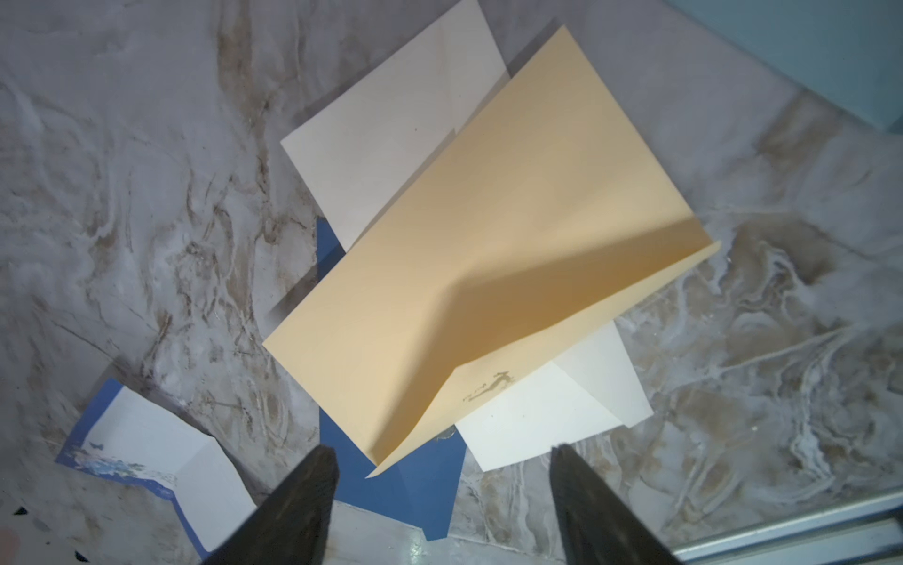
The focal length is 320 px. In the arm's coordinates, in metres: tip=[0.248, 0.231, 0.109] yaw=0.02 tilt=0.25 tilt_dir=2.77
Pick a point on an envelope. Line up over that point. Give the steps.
Envelope: at (543, 226)
Spot straight below the gripper: (472, 362)
Error right in the picture ≈ 0.027 m
Error up in the picture ≈ 0.050 m
Picture right, in the arm's axes = (cos(yaw), sin(yaw)) = (cos(0.02), sin(0.02)) = (1.000, 0.020)
Picture up, in the arm's axes = (-sin(yaw), cos(yaw)) = (-0.020, 1.000)
Move = error right × picture right + error up × picture up = 0.027 × (1.000, 0.020) + 0.050 × (-0.020, 1.000) = (0.026, 0.051) m
Goal = tip + move = (0.248, 0.231) + (0.026, 0.051) = (0.274, 0.282) m
Length of the move = √(0.026² + 0.051²) = 0.057 m
Lined up to begin with (within 0.02 m)? 0.057 ≥ 0.02, so no
